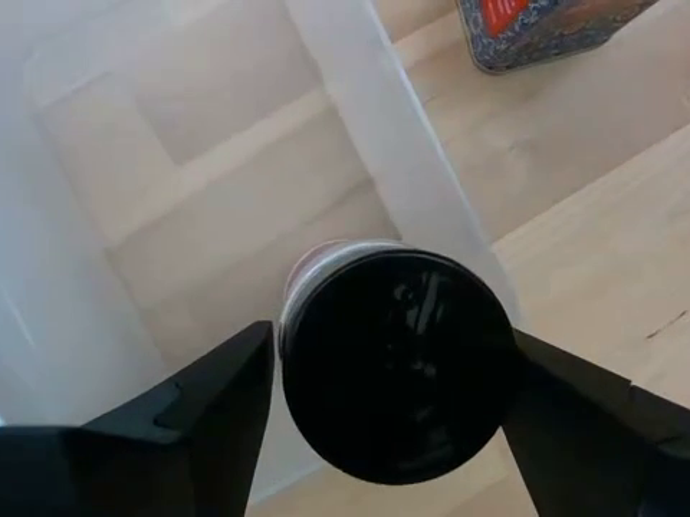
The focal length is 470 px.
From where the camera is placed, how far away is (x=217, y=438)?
68 mm

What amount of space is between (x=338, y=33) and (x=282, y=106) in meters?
0.039

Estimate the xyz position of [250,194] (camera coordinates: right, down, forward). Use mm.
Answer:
(-40, -27, 197)

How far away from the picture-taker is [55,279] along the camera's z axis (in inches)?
7.45

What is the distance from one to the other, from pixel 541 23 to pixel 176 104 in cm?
14.3

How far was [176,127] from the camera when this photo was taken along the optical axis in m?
0.193

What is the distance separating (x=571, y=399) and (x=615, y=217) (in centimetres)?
17.0

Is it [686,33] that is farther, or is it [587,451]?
[686,33]

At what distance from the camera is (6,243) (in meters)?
0.186

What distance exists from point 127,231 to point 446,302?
0.153m

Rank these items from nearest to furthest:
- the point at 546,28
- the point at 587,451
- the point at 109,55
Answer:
the point at 587,451 → the point at 546,28 → the point at 109,55

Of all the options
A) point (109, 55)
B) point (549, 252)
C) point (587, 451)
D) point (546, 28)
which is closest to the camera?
point (587, 451)

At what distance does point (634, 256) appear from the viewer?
0.216 meters

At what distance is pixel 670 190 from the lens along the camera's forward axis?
216 millimetres

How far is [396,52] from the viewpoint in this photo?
0.201m

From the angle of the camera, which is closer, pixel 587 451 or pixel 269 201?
pixel 587 451

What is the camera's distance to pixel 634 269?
216mm

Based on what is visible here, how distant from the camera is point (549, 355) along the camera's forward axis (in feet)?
0.287

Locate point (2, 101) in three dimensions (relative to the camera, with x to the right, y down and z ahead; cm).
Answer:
(-14.1, -6.5, 18.5)

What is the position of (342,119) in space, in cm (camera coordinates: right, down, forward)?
(-0.1, -5.9, 20.0)

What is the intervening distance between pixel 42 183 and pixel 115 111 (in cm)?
4.3

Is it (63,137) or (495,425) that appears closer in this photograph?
(495,425)

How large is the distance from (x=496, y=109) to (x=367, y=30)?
66 mm
